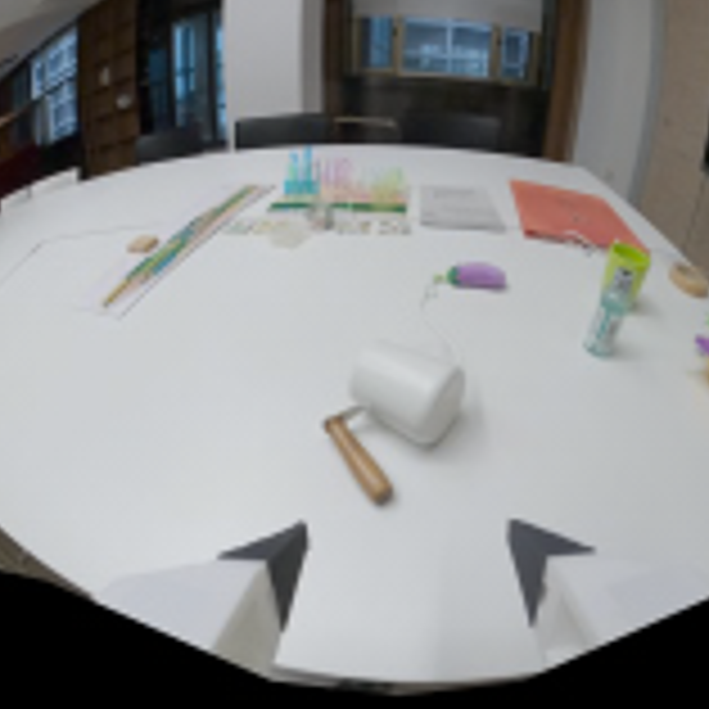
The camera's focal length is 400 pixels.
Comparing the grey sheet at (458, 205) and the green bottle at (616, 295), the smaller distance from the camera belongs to the green bottle.
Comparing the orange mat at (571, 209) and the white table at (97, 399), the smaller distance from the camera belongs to the white table.
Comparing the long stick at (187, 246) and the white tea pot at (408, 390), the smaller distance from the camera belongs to the white tea pot.
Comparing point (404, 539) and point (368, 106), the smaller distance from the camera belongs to point (404, 539).
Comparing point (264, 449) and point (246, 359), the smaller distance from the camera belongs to point (264, 449).
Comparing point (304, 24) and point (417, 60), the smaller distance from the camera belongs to point (304, 24).
